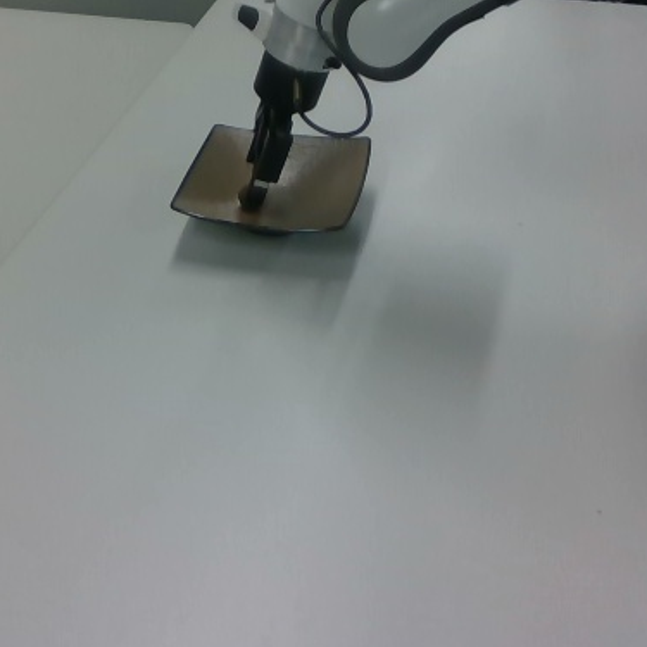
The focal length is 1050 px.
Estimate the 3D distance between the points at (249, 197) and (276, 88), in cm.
13.2
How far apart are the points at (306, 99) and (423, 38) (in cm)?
20.1
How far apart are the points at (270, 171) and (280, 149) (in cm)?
3.7
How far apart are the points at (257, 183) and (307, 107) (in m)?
0.10
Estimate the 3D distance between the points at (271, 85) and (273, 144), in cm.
6.3
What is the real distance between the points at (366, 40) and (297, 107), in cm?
18.3
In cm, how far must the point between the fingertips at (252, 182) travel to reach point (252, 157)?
4.0
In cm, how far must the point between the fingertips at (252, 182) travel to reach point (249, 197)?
5.2
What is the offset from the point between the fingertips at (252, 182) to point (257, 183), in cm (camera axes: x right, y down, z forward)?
0.1, 0.6, -5.9
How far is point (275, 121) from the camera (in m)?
1.15
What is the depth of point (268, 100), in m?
1.14
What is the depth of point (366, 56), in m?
0.97
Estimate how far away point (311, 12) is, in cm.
106.8
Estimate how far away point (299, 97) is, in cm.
113.1
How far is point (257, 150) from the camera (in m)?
1.17
